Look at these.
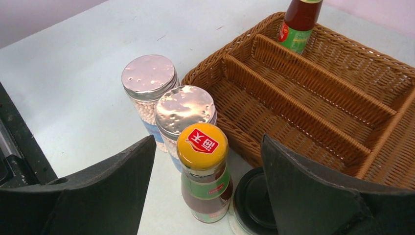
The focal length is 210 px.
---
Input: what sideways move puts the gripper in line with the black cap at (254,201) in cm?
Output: right: 4.2
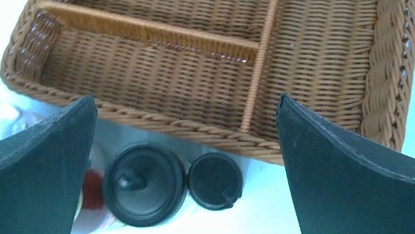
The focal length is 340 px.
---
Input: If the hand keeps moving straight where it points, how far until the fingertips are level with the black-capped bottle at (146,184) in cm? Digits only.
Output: 0.8
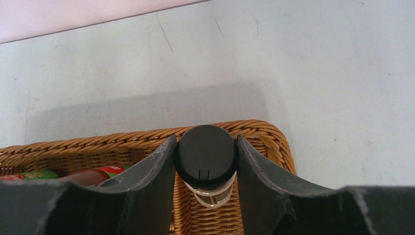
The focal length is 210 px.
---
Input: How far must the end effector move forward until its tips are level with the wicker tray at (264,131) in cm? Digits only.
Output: 4.7
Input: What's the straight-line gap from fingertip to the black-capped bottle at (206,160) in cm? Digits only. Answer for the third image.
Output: 3.7
